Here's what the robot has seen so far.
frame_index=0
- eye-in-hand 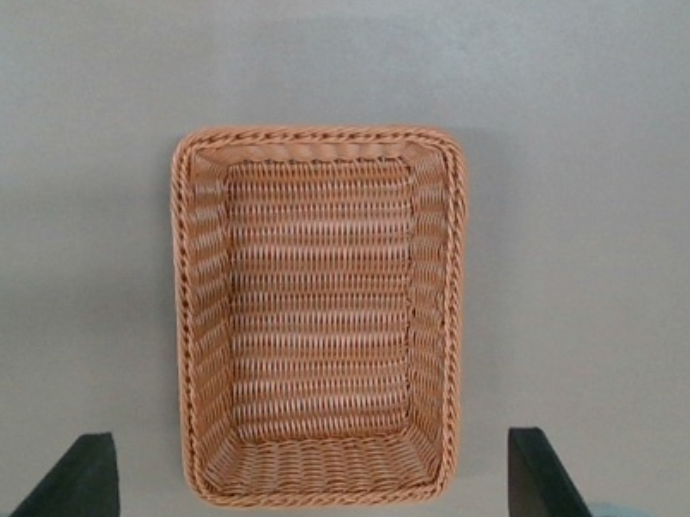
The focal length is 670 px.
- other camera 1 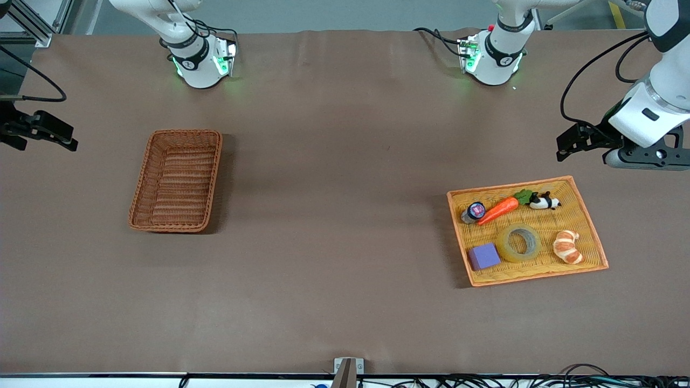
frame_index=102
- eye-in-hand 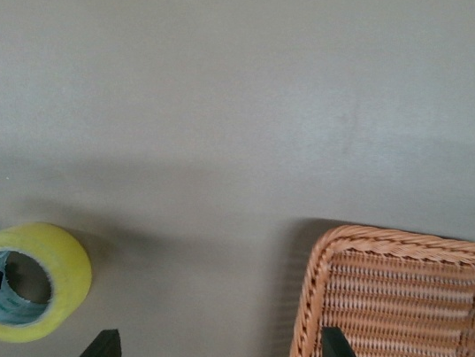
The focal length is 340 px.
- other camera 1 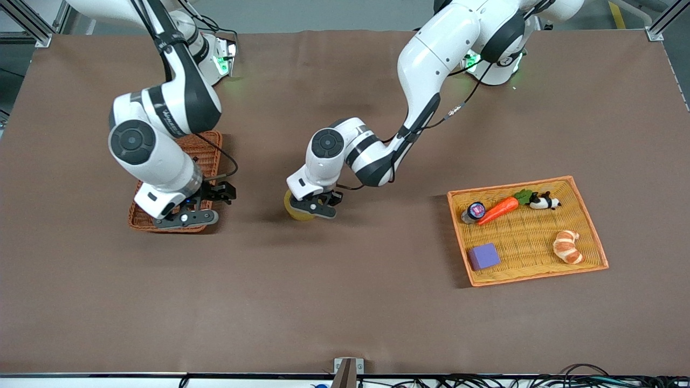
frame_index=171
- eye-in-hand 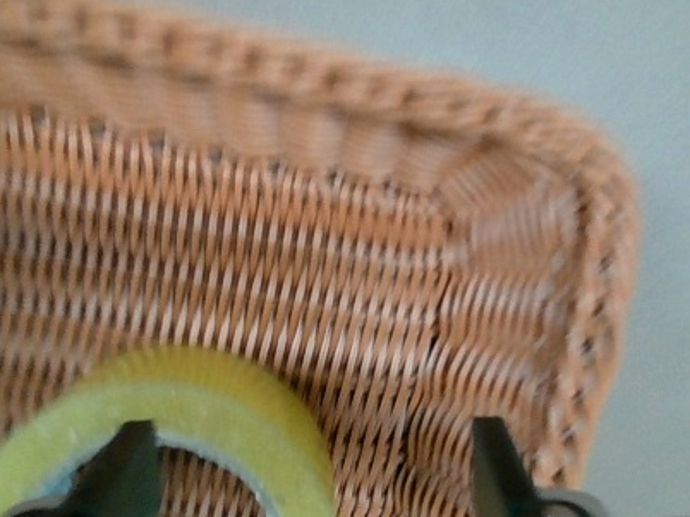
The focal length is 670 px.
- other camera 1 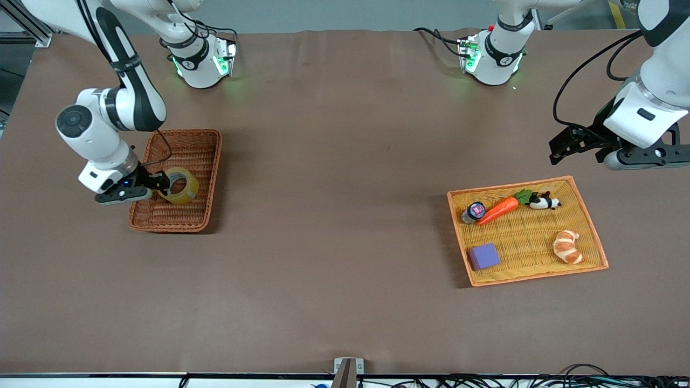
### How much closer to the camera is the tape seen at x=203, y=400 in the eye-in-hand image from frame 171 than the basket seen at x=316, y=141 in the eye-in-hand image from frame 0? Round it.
36cm.

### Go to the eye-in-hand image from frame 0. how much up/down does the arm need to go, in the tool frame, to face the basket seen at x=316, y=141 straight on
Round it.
Up: 6cm.

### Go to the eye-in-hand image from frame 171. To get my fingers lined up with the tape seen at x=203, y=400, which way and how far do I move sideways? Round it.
Left: 3cm.

